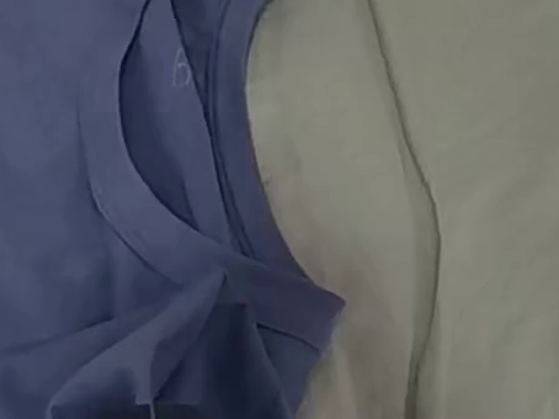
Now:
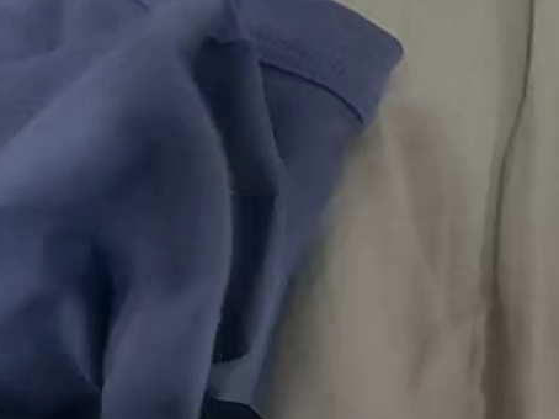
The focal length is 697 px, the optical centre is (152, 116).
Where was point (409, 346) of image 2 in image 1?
out of view
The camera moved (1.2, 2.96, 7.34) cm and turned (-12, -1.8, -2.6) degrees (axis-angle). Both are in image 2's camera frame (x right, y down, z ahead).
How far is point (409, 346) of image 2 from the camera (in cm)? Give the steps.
In image 1: out of view, so can't triangulate
Estimated depth ≈ 12.5 cm
